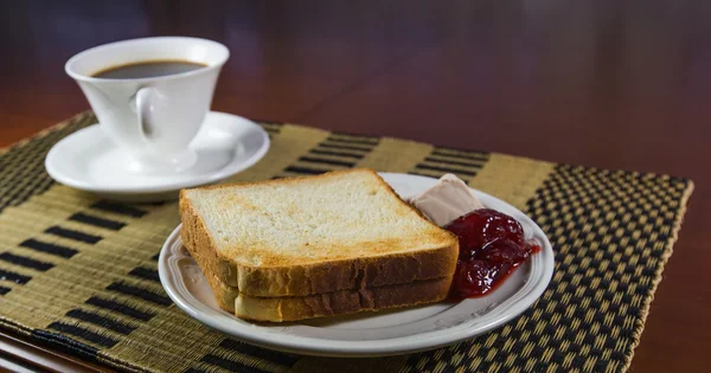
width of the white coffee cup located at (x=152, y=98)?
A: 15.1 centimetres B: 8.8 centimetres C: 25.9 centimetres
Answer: B
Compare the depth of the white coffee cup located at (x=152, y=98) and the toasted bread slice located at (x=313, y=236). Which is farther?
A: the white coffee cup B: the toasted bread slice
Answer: A
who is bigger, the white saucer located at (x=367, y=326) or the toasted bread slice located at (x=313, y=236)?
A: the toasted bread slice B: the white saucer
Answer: B
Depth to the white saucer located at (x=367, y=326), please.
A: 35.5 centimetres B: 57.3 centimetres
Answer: B
